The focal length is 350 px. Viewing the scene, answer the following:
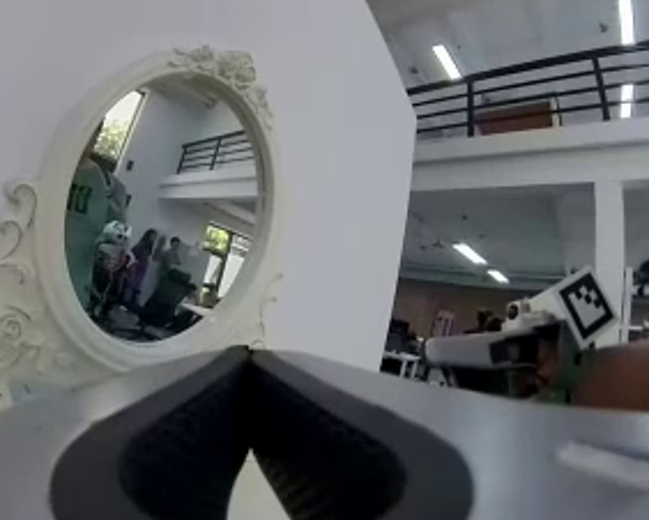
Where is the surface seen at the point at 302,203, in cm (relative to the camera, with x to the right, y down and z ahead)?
(-5.6, -15.0, 93.2)

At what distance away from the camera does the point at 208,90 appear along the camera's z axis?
65.8 cm

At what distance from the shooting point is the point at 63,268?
46.7cm

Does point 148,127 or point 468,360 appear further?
point 148,127

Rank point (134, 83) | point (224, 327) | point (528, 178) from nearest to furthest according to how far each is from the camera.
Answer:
point (134, 83) → point (224, 327) → point (528, 178)

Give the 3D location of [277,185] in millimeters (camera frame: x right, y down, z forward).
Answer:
(-113, -183, 838)

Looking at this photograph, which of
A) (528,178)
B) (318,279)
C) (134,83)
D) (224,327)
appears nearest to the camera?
(134,83)

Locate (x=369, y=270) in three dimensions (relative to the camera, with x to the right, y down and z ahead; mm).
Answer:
(159, 38, 1273)

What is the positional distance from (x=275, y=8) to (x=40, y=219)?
2.588 feet

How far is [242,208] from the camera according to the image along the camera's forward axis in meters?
0.799

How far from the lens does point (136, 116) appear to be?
55.2cm

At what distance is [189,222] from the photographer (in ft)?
2.282

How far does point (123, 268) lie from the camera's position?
58.8 cm

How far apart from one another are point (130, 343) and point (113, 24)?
24.37 inches

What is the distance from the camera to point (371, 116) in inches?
47.85

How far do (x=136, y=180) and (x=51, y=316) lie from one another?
0.966 feet

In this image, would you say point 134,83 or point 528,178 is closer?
point 134,83

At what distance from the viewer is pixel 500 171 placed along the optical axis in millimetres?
3008

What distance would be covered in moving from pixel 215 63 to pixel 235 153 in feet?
0.710

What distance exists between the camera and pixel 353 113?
1.107m

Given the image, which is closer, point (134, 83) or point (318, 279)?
point (134, 83)

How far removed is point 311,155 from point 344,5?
0.620 meters

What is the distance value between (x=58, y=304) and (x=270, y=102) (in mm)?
653
